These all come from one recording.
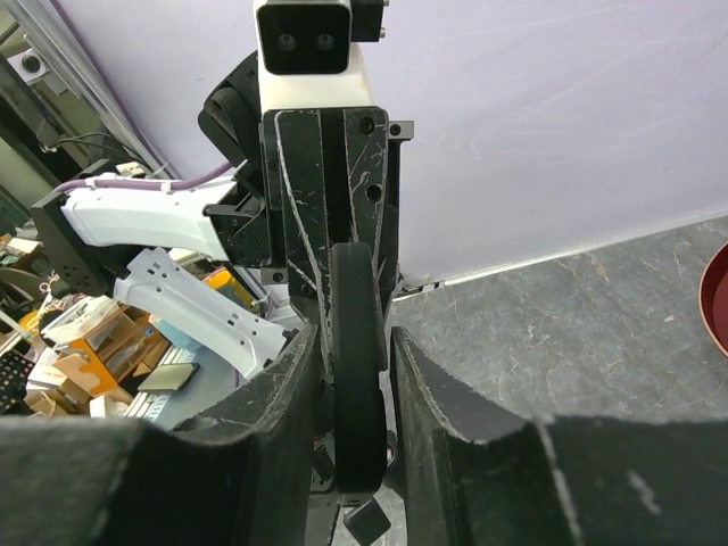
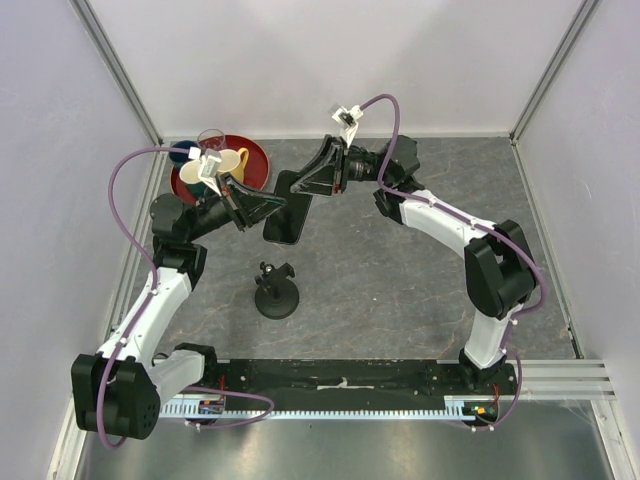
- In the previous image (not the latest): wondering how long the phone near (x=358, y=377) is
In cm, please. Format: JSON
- {"estimate_cm": 7.0}
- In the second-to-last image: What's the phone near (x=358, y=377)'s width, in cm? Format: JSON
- {"estimate_cm": 1.2}
